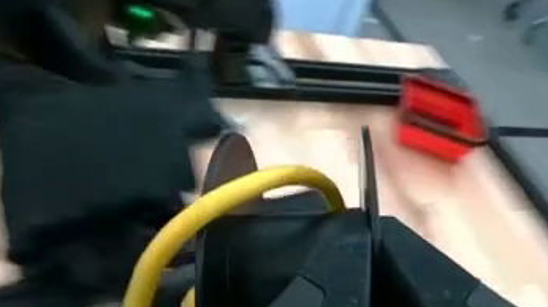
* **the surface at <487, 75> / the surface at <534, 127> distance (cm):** 42.6
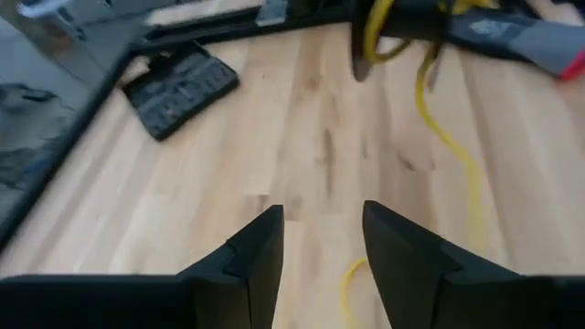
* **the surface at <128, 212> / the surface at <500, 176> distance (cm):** 42.3
